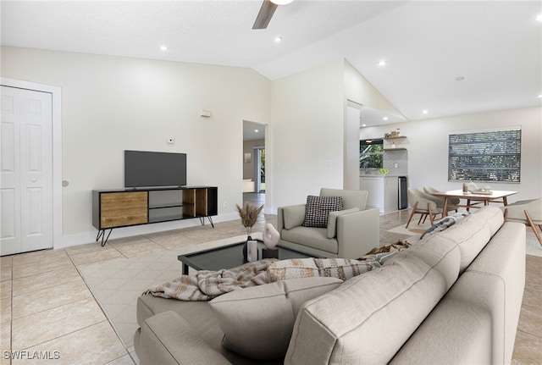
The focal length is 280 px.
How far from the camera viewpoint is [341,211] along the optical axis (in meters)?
3.03

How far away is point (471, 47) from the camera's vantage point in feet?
14.2

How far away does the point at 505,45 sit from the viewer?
421 cm

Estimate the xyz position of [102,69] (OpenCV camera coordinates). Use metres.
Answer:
(-2.46, -1.65, 4.05)

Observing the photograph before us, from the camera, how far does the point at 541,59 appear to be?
4426 millimetres

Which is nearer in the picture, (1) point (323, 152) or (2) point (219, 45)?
(2) point (219, 45)

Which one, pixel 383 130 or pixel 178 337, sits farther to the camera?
pixel 383 130

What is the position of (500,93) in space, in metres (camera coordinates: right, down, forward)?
(4.62, -1.79, 5.62)

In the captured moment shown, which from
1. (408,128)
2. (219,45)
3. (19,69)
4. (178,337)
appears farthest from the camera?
(408,128)

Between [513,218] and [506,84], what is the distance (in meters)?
2.91

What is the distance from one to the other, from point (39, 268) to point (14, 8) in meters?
2.60

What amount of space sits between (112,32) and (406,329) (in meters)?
4.19

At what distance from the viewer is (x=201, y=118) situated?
17.0 ft

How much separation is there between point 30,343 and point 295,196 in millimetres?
4775

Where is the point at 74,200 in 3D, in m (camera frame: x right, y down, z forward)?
(-2.73, 0.25, 3.86)

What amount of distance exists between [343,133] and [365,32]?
163 centimetres

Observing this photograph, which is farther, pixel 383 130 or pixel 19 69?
pixel 383 130

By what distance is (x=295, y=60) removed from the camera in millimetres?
5285

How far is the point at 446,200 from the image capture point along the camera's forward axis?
15.1ft

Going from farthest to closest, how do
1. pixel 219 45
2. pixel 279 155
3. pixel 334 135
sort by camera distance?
pixel 279 155
pixel 334 135
pixel 219 45

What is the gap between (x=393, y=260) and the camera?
918 mm

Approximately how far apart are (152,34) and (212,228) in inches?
122

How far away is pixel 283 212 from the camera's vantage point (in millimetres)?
3240
